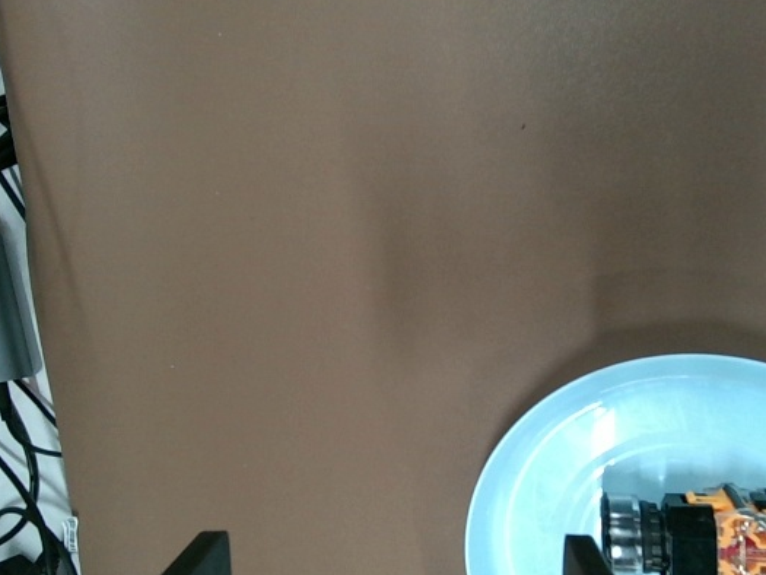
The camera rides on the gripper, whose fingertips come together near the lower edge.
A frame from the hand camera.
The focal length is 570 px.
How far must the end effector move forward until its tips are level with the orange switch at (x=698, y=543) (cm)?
around 4.8cm

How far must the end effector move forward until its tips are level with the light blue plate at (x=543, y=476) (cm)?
around 8.9cm

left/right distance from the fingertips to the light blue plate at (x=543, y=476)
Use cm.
right: 6.0cm

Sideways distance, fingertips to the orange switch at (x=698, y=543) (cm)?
right: 11.1cm

